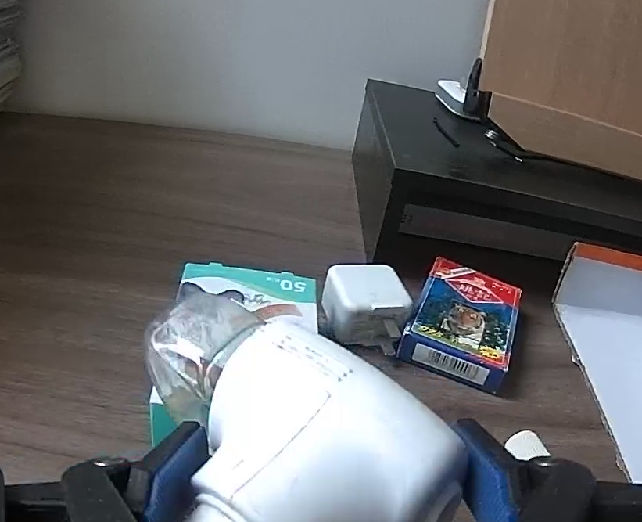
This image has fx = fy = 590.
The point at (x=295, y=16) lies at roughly 49.3 cm from the camera.
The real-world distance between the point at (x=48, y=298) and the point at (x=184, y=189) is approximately 15.8 cm.
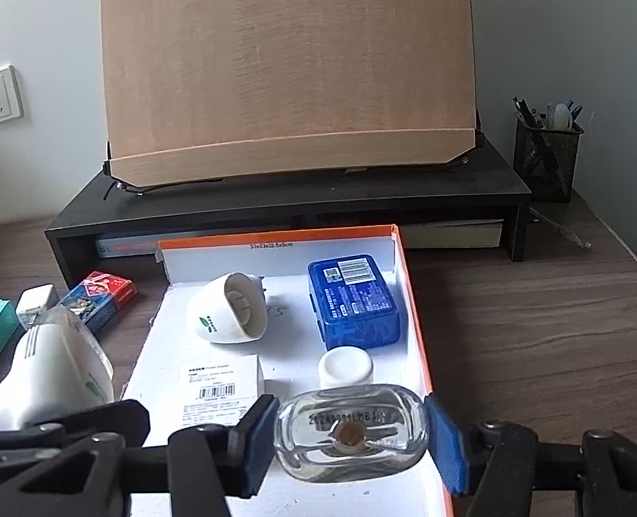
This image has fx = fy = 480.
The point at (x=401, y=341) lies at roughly 36.5 cm from the camera.
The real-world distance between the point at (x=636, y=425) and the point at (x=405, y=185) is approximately 29.2 cm.
